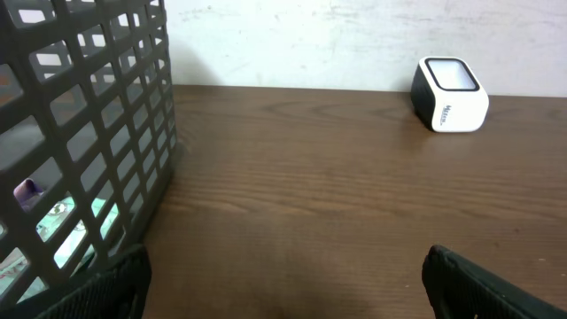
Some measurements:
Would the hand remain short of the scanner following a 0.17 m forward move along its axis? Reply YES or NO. YES
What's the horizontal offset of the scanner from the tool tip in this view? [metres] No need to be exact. Right: 0.25 m
